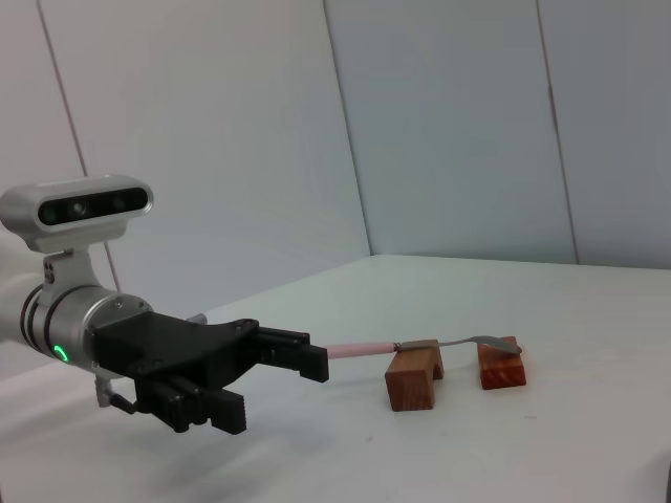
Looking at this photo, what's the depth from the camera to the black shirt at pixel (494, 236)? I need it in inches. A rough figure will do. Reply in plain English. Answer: No black shirt in view, so I can't say.
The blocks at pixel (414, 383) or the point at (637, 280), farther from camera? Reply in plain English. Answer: Looks like the point at (637, 280).
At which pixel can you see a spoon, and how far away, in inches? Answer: (418, 343), 21 in
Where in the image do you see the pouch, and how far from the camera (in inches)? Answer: I can't see the pouch here.
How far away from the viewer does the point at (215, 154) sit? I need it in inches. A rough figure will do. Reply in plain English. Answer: That's 37 in.
